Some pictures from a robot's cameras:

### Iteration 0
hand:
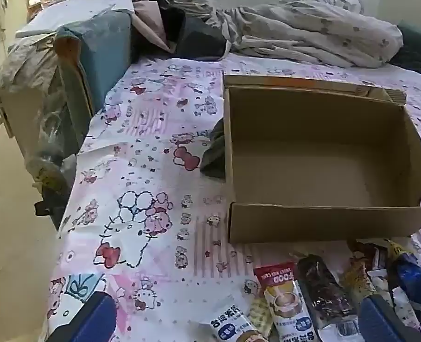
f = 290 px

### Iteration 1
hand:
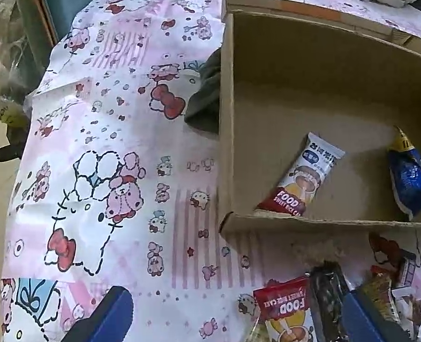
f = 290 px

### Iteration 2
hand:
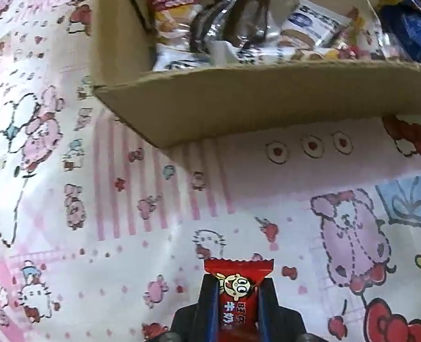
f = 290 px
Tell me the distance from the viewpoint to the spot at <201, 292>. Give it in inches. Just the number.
3.9
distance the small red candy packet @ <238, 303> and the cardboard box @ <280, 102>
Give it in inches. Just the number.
3.5
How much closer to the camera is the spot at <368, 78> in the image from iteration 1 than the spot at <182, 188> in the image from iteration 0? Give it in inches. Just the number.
5.5
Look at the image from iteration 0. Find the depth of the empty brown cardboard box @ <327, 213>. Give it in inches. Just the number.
10.9
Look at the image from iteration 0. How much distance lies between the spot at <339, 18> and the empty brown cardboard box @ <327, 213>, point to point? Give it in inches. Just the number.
39.5
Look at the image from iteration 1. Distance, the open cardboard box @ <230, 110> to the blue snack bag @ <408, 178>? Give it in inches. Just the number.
8.0
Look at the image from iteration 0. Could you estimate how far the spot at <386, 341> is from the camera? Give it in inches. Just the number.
2.7
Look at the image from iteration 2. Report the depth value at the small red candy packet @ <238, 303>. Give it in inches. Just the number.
4.1
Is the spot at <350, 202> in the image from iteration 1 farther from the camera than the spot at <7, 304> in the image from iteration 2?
yes
